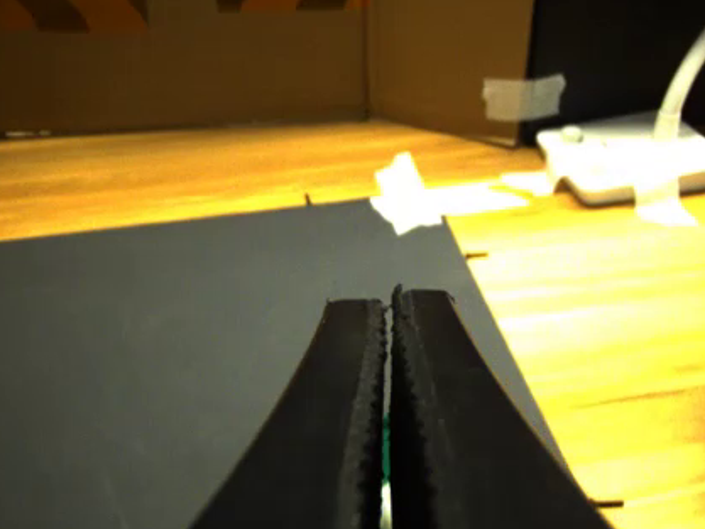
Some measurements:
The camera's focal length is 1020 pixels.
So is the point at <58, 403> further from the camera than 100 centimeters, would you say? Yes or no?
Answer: no
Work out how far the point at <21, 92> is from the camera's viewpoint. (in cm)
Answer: Roughly 56.5 centimeters from the viewpoint.
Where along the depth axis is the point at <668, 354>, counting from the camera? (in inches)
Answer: Approximately 15.7 inches.
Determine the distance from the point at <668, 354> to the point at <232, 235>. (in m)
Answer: Straight line: 0.200 meters.
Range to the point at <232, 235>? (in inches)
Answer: Its depth is about 18.7 inches.
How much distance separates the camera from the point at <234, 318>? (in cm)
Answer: Roughly 42.1 centimeters from the viewpoint.
